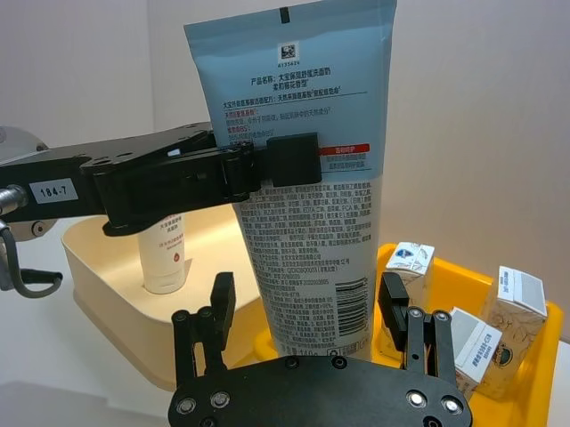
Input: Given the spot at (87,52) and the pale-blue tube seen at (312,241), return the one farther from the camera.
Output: The spot at (87,52)
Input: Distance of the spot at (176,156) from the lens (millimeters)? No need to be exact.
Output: 117 mm
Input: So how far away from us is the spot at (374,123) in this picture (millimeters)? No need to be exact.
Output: 115 mm
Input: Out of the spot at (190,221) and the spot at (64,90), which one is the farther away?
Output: The spot at (64,90)
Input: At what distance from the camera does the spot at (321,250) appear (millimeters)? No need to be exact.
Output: 137 mm
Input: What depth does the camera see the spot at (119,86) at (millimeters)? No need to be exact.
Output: 705 mm
